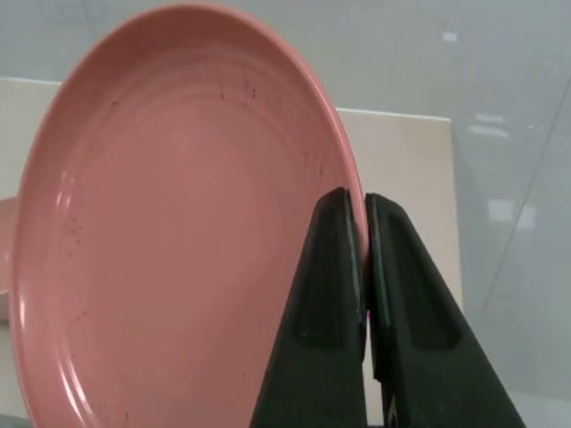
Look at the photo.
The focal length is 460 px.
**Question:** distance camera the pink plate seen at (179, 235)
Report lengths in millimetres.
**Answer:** Approximately 172 mm

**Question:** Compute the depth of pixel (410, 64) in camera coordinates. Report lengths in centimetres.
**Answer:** Approximately 69.0 cm

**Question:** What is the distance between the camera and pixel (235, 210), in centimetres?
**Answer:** Approximately 15.7 cm

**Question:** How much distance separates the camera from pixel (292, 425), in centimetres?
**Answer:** Approximately 6.4 cm

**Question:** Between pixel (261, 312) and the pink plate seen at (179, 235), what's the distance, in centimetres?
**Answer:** Approximately 4.6 cm

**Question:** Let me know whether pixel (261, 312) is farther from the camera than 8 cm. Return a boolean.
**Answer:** True

